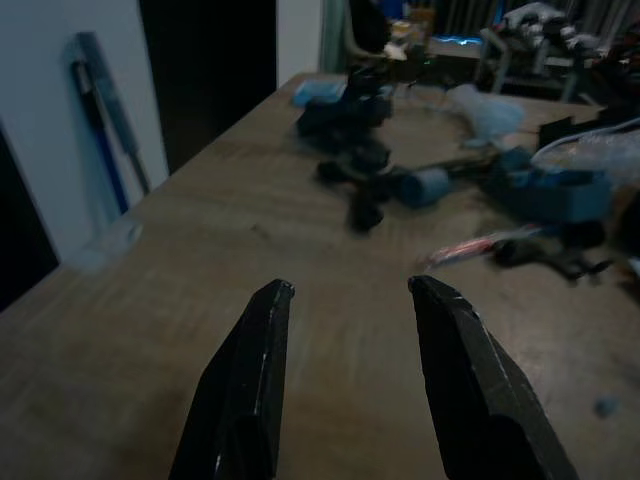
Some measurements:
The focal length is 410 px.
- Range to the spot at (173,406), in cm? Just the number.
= 18.0
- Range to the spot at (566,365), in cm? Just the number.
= 21.2
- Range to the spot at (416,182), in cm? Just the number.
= 34.4
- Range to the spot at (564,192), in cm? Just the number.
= 30.7
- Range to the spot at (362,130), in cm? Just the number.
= 43.3
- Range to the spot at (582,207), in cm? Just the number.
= 30.2
